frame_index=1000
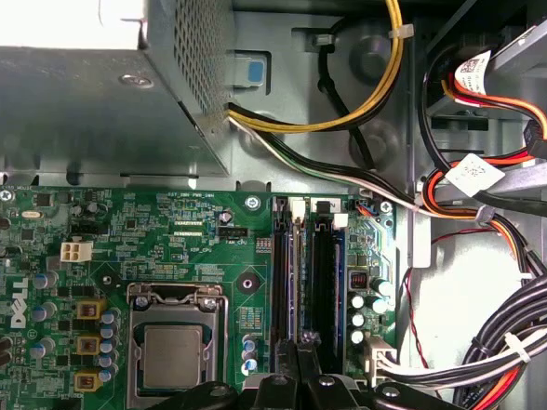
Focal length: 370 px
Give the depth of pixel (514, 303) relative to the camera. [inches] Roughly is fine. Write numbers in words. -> Six inches.
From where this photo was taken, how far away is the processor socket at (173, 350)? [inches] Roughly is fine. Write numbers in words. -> Seven inches.
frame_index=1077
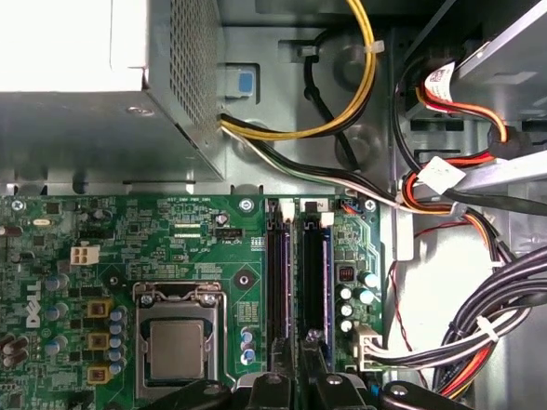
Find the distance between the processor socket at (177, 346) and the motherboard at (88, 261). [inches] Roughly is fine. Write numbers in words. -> Three inches.
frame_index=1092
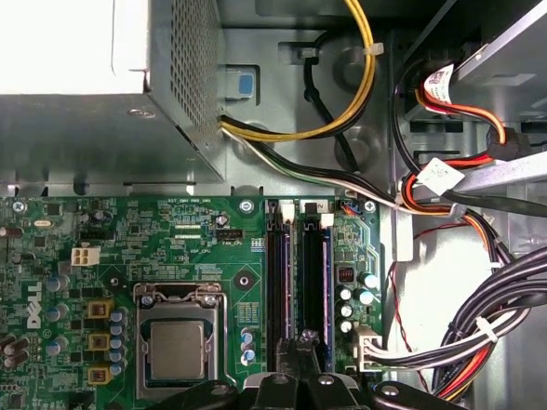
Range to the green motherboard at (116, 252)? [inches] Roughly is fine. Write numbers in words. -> Eight inches.
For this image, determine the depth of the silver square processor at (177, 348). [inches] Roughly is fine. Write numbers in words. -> Eight inches.
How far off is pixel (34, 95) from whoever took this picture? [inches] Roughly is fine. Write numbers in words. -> Three inches.
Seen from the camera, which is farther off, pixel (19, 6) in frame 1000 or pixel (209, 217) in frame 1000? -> Pixel (209, 217) in frame 1000.
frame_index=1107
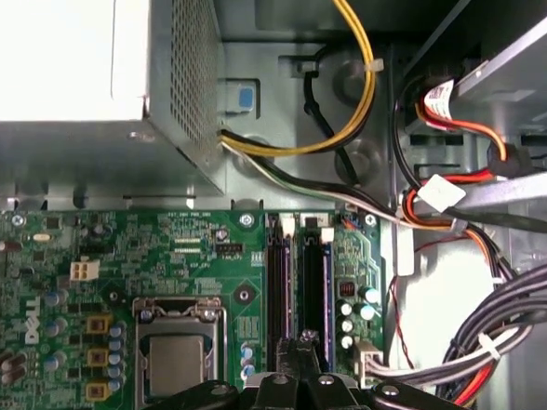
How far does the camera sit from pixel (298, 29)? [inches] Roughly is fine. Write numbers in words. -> Nine inches.
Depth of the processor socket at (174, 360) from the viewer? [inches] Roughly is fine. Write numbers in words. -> Eight inches.
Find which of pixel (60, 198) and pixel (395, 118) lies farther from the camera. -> Pixel (60, 198).
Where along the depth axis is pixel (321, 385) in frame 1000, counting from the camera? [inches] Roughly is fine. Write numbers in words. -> Four inches.
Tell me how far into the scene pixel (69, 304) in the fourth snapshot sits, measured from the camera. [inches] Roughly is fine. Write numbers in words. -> Eight inches.
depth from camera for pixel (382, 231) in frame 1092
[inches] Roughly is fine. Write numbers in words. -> Nine inches.
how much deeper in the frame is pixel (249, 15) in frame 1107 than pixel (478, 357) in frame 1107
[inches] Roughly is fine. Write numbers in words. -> Two inches.
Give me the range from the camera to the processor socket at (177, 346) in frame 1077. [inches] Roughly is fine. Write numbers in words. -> Eight inches.
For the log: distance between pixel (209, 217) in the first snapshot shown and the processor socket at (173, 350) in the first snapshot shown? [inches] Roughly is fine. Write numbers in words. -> Three inches.
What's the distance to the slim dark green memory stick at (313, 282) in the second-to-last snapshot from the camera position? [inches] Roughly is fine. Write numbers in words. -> Eight inches.
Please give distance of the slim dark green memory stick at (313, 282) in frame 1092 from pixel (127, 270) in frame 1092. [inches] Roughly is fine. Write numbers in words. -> Four inches.
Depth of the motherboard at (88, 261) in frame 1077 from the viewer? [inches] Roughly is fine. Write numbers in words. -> Eight inches.
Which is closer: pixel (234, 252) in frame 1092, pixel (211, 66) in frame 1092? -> Pixel (211, 66) in frame 1092.
